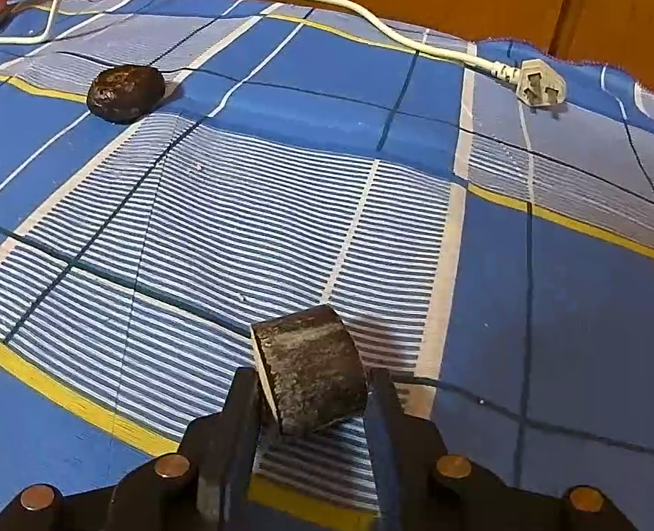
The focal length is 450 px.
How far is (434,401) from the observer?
0.429ft

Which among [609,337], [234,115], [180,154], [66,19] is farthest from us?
[66,19]

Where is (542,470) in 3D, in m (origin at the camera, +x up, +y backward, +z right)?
(-0.063, -0.116, 0.066)

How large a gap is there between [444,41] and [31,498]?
1.245ft

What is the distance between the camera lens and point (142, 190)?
18.4 centimetres

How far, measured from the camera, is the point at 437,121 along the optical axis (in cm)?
23.9

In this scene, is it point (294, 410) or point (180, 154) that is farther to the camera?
point (180, 154)

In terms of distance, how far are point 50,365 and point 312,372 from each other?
3.46 inches

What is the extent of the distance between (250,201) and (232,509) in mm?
133

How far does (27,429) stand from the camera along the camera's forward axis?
0.354 ft

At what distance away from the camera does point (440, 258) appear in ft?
0.560

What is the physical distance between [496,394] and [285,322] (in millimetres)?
73

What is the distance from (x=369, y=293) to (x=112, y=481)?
0.341 feet

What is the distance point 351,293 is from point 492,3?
1.090 feet

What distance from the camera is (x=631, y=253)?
18.5 cm

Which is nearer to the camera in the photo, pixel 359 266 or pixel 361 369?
pixel 361 369

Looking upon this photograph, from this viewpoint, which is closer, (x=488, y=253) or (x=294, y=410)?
(x=294, y=410)

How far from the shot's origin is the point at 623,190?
21.9 cm

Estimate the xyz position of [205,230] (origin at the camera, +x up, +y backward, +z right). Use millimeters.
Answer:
(14, -171, -47)

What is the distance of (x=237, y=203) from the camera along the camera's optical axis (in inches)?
7.18

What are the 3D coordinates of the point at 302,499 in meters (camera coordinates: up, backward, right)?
(-0.062, -0.108, -0.006)

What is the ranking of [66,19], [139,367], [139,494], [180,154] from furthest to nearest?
[66,19] → [180,154] → [139,367] → [139,494]

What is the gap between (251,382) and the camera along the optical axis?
0.359 ft
